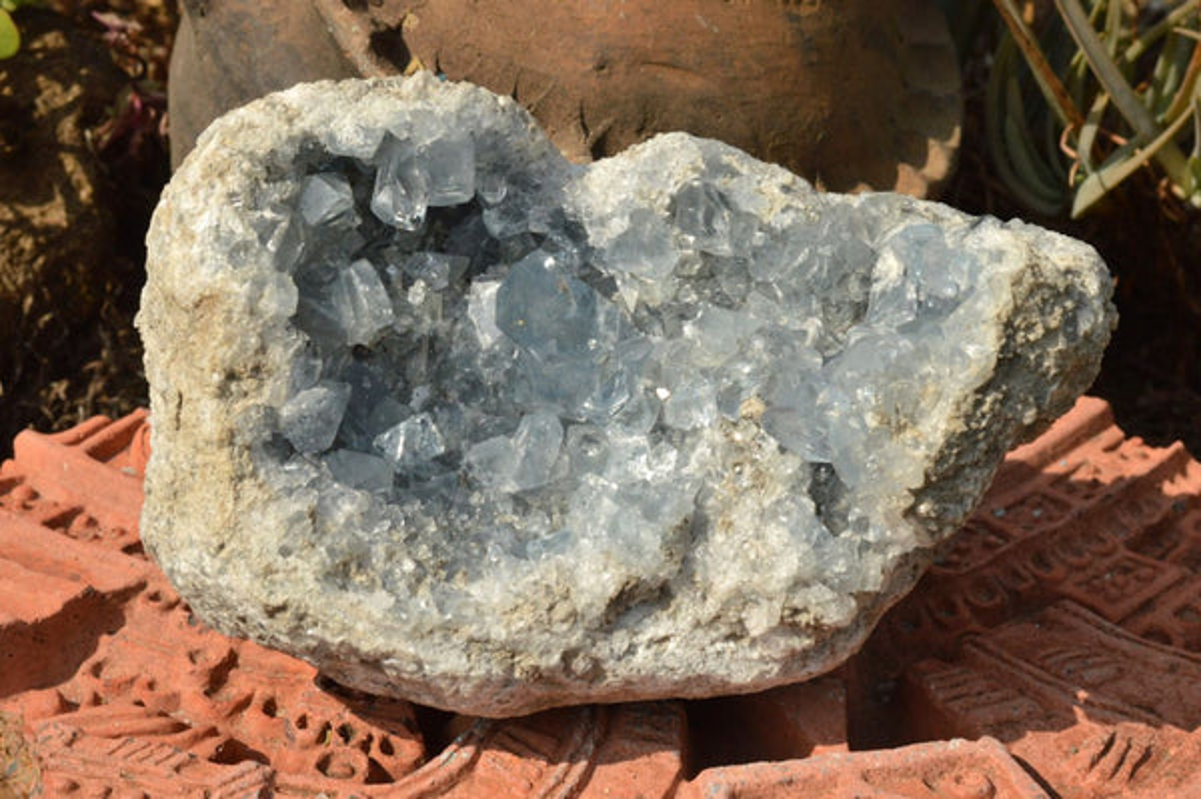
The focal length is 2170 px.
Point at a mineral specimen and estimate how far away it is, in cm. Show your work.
Position in the image: (571, 397)
Opposite edges: (155, 389), (1067, 405)
Size in pixels = √((1067 − 155)² + (405 − 389)²) = 912 px
Actual size ≈ 24.5 cm
Depth = focal length × actual size / size in pixels = 2170 × 24.5 / 912 = 58.3 cm
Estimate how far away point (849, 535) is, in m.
0.580
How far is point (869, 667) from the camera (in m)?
0.686
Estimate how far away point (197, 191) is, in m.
0.568
